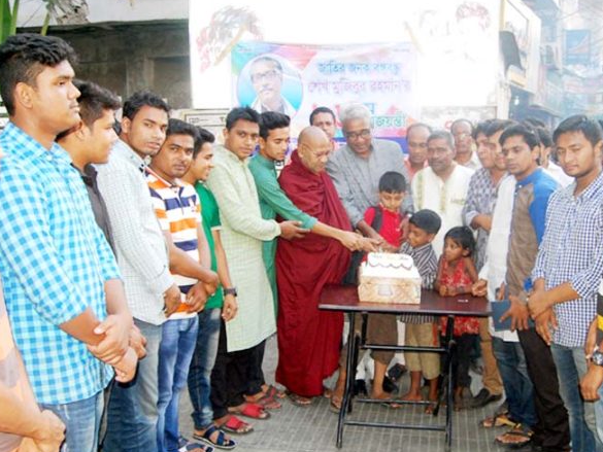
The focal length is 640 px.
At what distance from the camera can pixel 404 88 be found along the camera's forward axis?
667cm

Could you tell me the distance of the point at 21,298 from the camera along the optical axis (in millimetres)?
1912

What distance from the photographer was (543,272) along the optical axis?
3.04 meters

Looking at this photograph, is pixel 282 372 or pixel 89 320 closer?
pixel 89 320

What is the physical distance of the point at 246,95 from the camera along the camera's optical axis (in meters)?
6.88

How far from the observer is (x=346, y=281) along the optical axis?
15.0 ft

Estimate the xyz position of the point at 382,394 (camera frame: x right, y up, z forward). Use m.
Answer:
(0.57, -1.19, 4.46)

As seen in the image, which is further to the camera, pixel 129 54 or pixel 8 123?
pixel 129 54

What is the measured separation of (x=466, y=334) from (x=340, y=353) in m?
0.90

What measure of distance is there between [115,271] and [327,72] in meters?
4.94

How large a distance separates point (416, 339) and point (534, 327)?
1175 mm

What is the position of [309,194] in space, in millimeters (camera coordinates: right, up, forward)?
(60, 215, 4367)

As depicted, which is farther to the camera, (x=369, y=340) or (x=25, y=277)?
(x=369, y=340)

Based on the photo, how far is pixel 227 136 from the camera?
13.5 ft

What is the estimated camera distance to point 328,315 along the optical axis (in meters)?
4.36

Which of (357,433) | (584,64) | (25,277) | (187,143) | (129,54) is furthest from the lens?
(584,64)

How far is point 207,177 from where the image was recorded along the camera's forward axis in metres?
3.97

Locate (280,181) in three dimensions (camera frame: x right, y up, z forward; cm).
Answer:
(-13, 30, 441)

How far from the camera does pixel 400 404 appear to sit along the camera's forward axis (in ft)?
13.5

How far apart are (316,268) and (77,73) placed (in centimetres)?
756

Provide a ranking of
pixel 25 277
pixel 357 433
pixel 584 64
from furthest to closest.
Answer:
pixel 584 64
pixel 357 433
pixel 25 277

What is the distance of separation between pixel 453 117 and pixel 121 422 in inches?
197

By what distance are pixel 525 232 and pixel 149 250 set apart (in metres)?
1.96
